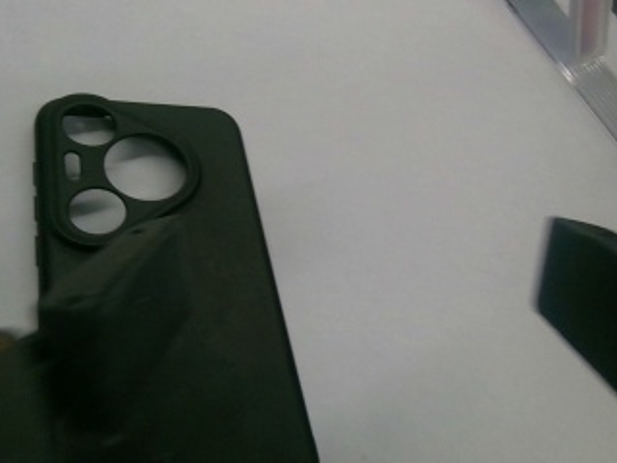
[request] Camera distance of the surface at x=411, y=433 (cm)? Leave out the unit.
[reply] 16.7
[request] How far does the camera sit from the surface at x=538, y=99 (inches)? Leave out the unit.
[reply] 13.0
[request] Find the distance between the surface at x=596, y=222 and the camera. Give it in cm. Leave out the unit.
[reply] 28.7
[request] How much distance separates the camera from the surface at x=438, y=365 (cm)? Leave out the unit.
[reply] 18.6
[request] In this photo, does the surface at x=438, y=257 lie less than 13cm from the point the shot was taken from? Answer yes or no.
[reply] no
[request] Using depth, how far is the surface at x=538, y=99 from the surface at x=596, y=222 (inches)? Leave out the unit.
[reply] 4.3
